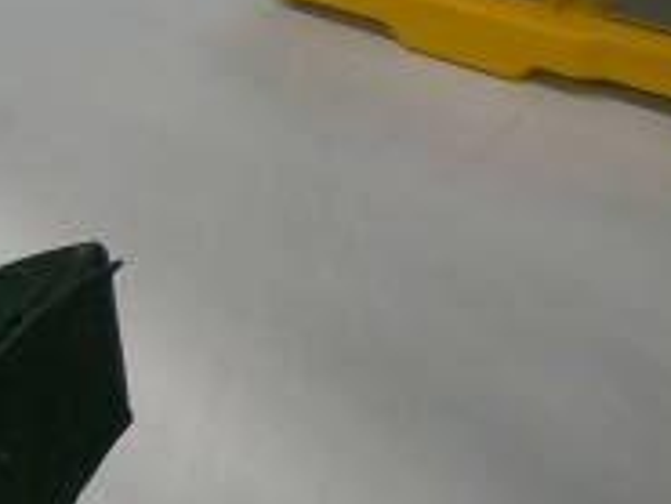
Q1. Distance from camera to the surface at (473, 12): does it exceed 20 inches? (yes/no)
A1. no

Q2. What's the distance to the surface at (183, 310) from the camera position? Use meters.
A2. approximately 0.217 meters

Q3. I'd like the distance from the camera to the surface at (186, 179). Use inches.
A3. approximately 10.2 inches

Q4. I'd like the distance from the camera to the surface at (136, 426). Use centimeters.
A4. approximately 19.1 centimeters

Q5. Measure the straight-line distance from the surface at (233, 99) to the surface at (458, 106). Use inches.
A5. approximately 3.2 inches

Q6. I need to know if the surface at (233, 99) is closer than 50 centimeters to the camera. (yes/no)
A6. yes

